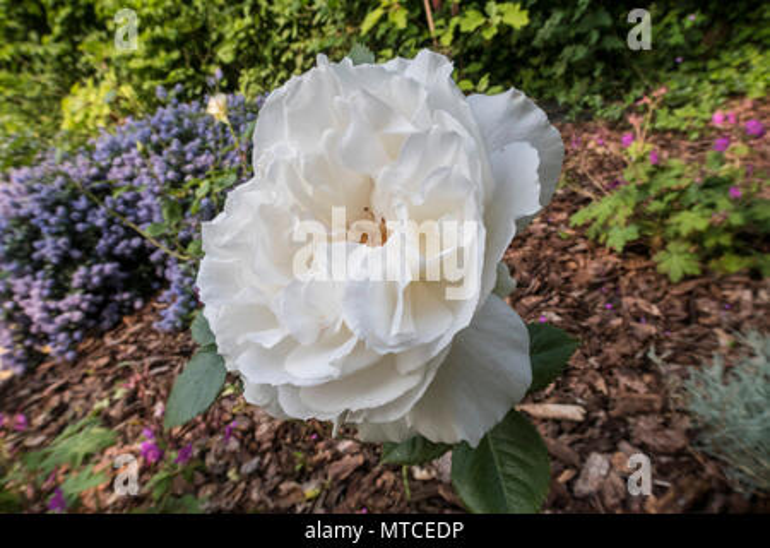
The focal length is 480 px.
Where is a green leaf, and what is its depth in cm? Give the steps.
Location: (503, 470)
Opposite edges: (462, 500), (541, 439)
Apparent size = √((541 − 462)² + (500 − 439)²) = 100 px
True size ≈ 3.5 cm
Depth = focal length × true size / apparent size = 480 × 3.5 / 100 = 16.8 cm
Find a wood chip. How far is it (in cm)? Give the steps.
Location: (555, 411)
Opposite edges: (517, 408), (584, 415)
Apparent size = √((584 − 517)² + (415 − 408)²) = 67 px
True size ≈ 4.6 cm
Depth = focal length × true size / apparent size = 480 × 4.6 / 67 = 33.0 cm
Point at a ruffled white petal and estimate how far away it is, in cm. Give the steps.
Location: (521, 129)
Opposite edges: (483, 95), (558, 178)
Apparent size = √((558 − 483)² + (178 − 95)²) = 112 px
True size ≈ 3.4 cm
Depth = focal length × true size / apparent size = 480 × 3.4 / 112 = 14.6 cm
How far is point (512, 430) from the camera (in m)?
0.176
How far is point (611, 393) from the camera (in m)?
0.338
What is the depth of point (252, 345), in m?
0.142
